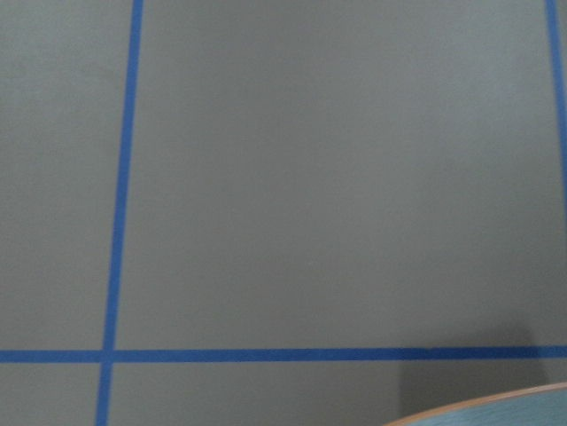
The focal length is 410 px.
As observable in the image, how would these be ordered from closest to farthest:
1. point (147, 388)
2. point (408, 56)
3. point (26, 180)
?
point (147, 388), point (26, 180), point (408, 56)

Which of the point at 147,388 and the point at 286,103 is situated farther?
the point at 286,103

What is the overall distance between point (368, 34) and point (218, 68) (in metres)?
0.15

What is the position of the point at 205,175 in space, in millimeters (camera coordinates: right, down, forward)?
(-70, -35, 369)

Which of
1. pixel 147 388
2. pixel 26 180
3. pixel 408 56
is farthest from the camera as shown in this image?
pixel 408 56

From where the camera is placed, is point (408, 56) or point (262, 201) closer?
point (262, 201)

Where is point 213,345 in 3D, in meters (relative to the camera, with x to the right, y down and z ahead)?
(-0.059, 0.110, 0.346)

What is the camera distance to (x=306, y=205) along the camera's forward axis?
0.37 metres

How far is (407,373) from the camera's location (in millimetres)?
345

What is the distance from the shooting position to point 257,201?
0.37 m

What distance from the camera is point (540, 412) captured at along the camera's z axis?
11.33 inches

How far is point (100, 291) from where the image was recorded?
351 mm

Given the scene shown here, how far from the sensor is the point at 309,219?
36.5cm

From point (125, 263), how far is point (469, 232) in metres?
0.30

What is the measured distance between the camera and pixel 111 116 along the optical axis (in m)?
0.38

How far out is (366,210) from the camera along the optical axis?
0.37m

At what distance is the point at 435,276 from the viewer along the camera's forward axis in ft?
1.18

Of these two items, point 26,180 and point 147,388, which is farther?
point 26,180

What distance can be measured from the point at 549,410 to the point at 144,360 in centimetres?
30.9

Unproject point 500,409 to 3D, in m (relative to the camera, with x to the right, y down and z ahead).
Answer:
(0.153, 0.137, 0.288)

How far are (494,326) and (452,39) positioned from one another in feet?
0.88

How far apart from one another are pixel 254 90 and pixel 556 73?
0.29 m

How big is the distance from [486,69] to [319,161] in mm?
185
